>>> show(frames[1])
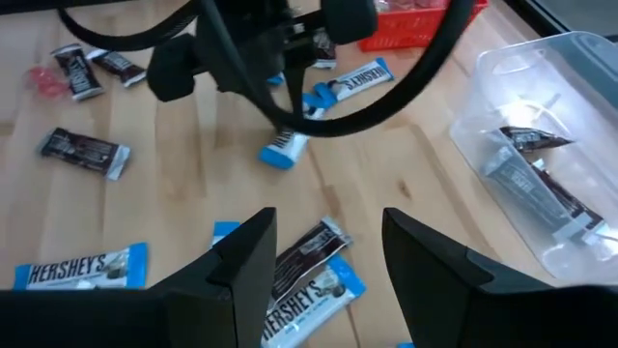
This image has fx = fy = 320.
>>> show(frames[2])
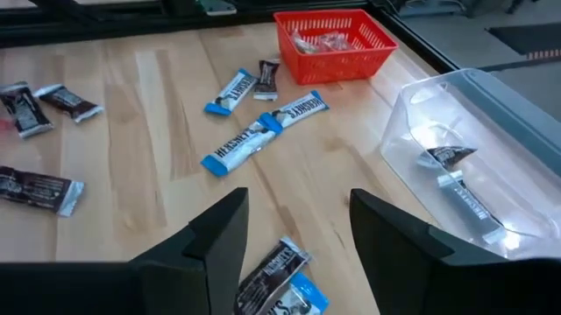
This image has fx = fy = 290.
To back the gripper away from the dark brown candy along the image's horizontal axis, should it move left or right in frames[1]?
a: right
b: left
b

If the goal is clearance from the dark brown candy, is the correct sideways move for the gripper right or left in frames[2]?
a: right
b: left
a

